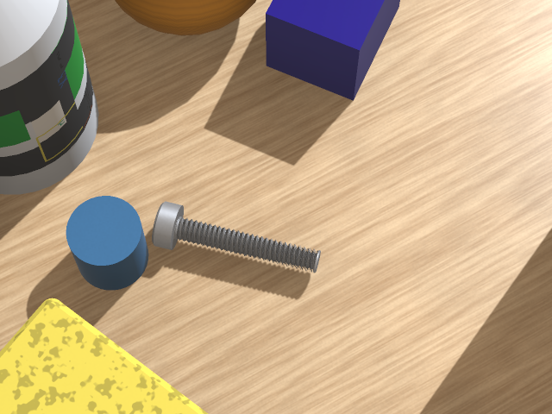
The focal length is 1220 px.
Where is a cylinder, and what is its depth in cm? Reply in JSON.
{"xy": [108, 242], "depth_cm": 38.3}
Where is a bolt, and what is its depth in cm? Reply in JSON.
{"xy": [225, 239], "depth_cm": 39.7}
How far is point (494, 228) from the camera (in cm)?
41.0
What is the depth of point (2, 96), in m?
0.35
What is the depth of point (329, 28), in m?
0.40
